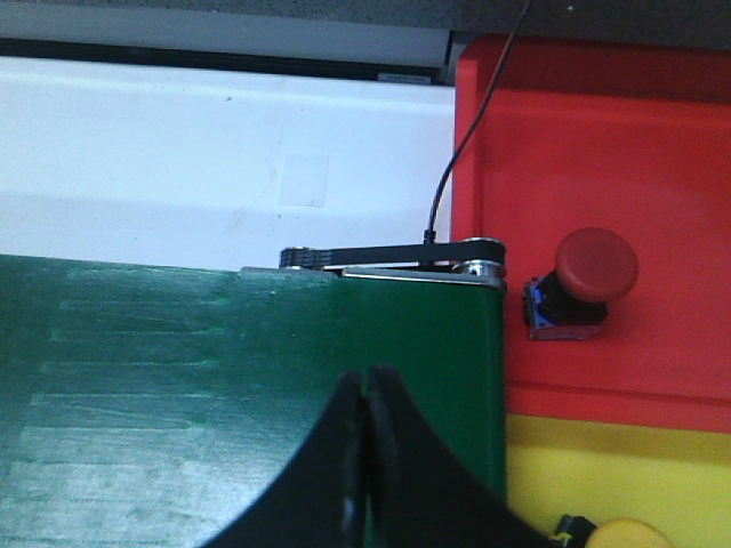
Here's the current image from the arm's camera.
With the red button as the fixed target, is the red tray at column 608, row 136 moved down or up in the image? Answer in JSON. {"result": "down"}
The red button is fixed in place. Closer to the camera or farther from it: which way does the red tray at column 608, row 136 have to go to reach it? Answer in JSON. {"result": "closer"}
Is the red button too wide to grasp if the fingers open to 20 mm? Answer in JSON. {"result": true}
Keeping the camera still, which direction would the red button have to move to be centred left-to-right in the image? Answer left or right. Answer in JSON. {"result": "left"}
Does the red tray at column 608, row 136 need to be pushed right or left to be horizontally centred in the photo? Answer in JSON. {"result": "left"}
